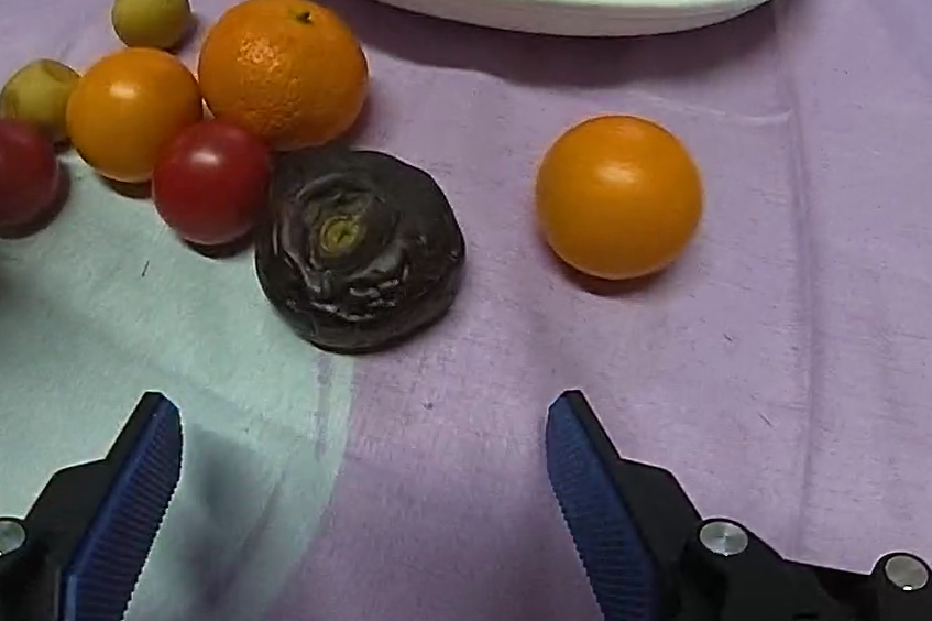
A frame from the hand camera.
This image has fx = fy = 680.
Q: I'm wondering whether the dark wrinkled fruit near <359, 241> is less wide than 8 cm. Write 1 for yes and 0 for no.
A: 1
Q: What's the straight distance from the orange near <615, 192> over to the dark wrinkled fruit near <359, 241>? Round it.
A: 6 cm
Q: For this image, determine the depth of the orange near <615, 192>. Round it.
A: 14 cm
